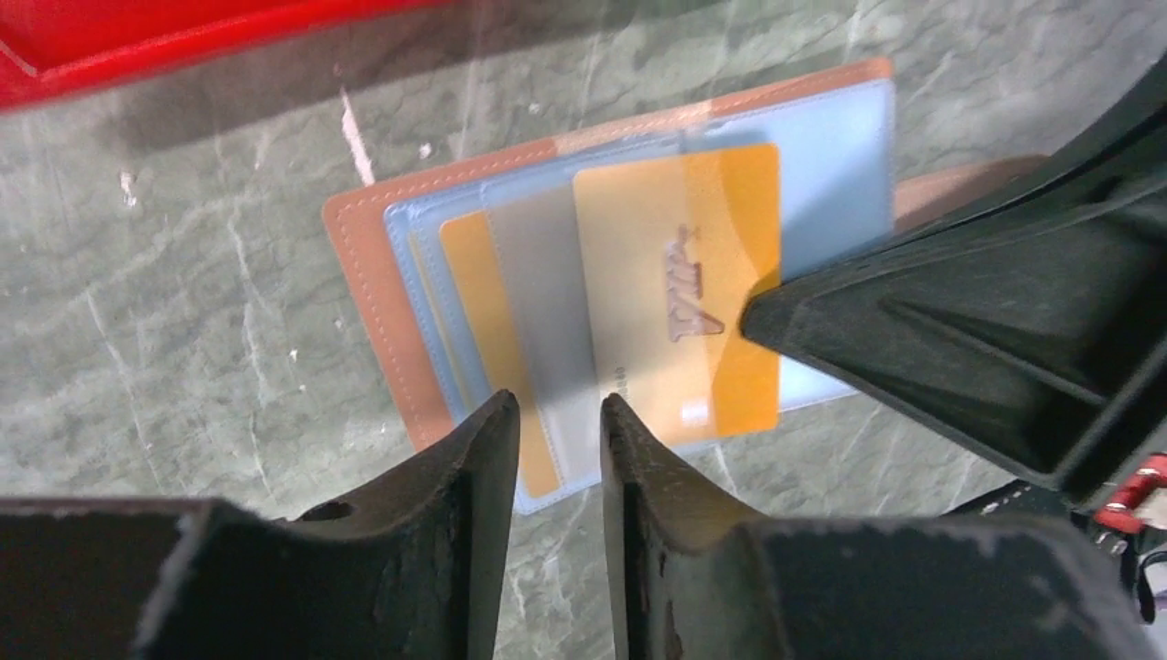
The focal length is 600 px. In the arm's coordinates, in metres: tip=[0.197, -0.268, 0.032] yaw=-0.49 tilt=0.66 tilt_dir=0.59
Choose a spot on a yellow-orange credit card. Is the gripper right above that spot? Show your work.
Yellow-orange credit card: at (675, 213)
Where the gripper would land: (539, 378)
Gap right in the image ≈ 0.036 m
Gap up in the image ≈ 0.044 m
Image right, in the arm's axes = (cos(yaw), sin(yaw)) = (cos(-0.49), sin(-0.49)) = (0.882, -0.471)
Image up, in the arm's axes = (-sin(yaw), cos(yaw)) = (0.471, 0.882)
Move = gap right × image right + gap up × image up = 0.036 × (0.882, -0.471) + 0.044 × (0.471, 0.882) = (0.052, 0.022) m
Goal = tip + move = (0.197, -0.268) + (0.052, 0.022) = (0.249, -0.246) m
Length of the move = √(0.052² + 0.022²) = 0.056 m
Lined up (within 0.02 m)? 0.056 ≥ 0.02, so no
